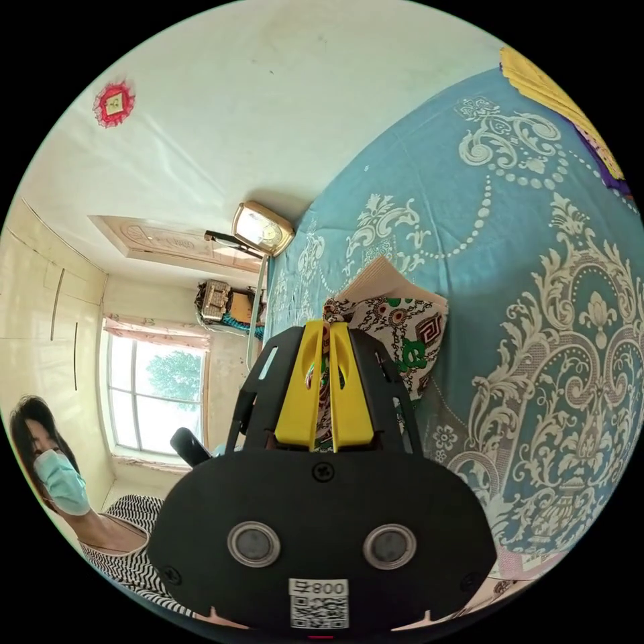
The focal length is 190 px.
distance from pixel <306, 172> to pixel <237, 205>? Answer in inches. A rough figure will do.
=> They're about 22in apart.
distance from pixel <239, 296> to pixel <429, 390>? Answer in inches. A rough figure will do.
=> They're about 126in apart.
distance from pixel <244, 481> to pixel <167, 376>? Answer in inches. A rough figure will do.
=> They're about 179in apart.
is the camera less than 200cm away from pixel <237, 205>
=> yes
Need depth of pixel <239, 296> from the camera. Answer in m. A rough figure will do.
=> Its depth is about 2.98m.
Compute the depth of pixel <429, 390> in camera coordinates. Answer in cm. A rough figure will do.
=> About 30cm from the camera.
